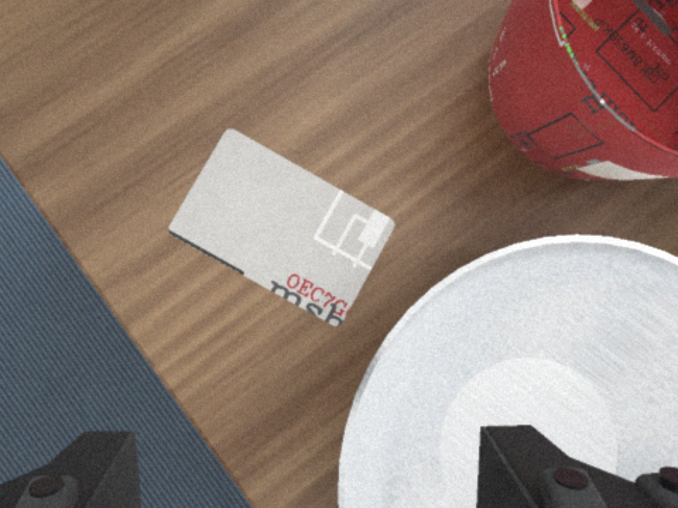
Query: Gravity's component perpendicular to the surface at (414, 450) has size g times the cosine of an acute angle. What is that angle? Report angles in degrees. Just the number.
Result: 31
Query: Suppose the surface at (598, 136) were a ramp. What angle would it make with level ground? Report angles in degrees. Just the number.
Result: 85
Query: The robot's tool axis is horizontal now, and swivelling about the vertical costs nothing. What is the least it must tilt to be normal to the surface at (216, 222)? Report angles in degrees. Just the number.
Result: 90
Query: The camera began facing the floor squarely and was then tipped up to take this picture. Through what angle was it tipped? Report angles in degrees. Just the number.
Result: 8
